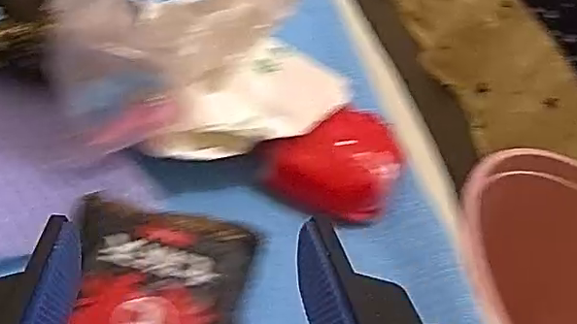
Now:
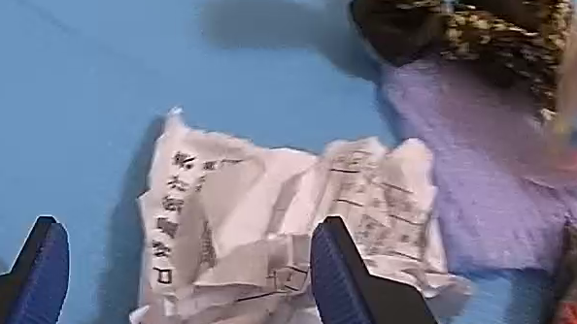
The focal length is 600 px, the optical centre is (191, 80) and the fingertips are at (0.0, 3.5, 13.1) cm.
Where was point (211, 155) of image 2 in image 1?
out of view
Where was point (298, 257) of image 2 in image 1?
out of view
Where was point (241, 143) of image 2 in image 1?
out of view
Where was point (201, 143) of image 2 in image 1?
out of view
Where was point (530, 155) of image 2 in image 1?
[56, 142]
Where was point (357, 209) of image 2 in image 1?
out of view
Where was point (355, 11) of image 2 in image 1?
out of view
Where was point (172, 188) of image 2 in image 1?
out of view
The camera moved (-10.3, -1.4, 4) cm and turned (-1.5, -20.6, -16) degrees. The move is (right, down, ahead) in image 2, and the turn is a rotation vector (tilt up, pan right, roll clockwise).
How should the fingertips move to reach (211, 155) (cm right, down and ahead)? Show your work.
Same point in image 1: out of view, so can't triangulate
Depth by eye: about 17.5 cm
Right of the camera = (x - centre x) * depth / focal length = (211 - 191) * 17.5 / 600 = 0.6 cm
Down from the camera = (y - centre y) * depth / focal length = (155 - 80) * 17.5 / 600 = 2.2 cm
From the fingertips = (right, down, depth) - fingertips = (0.6, 2.2, 17.5) - (0.0, 3.5, 13.1) = (0.6, -1.3, 4.4) cm
Would closing now pinch that exact spot? no
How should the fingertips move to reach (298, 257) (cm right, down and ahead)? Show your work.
Same point in image 1: out of view, so can't triangulate
Depth by eye: about 13.5 cm
Right of the camera: about 2.5 cm
Down from the camera: about 4.2 cm
From the fingertips = (right, down, depth) - fingertips = (2.5, 4.2, 13.5) - (0.0, 3.5, 13.1) = (2.5, 0.7, 0.4) cm
Would closing now pinch that exact spot? maybe
